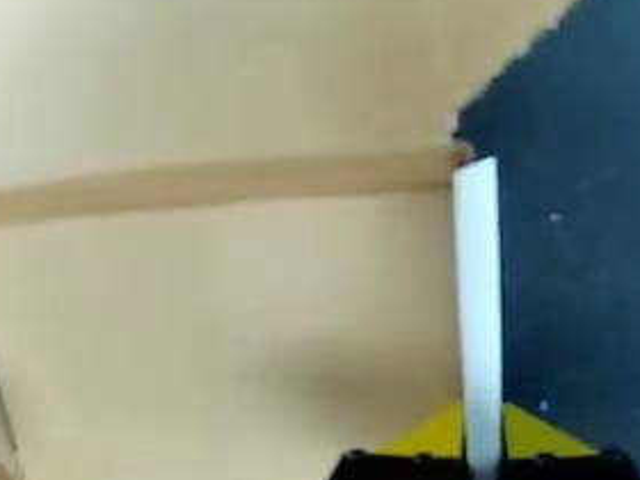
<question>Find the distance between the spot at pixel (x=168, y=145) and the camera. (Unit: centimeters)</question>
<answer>12 cm</answer>
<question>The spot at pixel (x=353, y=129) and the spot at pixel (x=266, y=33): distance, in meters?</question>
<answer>0.04 m</answer>
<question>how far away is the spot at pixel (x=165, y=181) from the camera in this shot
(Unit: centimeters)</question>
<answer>12 cm</answer>
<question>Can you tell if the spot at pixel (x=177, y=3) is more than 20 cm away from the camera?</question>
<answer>no</answer>
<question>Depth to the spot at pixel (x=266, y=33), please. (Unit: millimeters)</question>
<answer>116 mm</answer>
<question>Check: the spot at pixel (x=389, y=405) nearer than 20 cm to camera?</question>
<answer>yes</answer>
